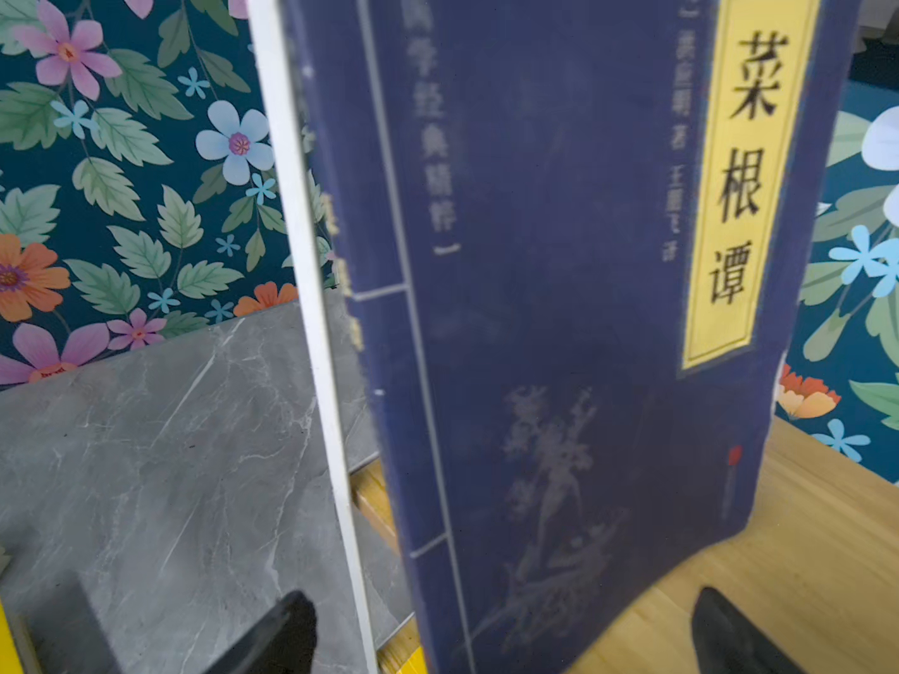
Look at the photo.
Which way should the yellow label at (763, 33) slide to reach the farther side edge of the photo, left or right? left
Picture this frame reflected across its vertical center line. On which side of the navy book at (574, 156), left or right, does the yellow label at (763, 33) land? left
